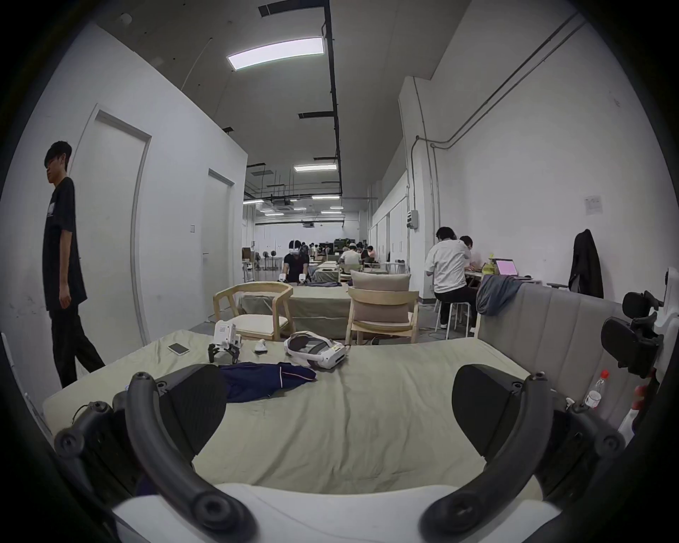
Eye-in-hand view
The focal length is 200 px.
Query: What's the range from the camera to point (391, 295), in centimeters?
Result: Roughly 130.1 cm
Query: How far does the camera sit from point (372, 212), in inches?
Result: Roughly 309.7 in
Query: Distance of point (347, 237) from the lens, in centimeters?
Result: Roughly 788.4 cm
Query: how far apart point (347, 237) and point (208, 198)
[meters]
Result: Roughly 5.873 m
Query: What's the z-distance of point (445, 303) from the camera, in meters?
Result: Roughly 2.262 m
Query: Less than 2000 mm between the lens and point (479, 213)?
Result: No
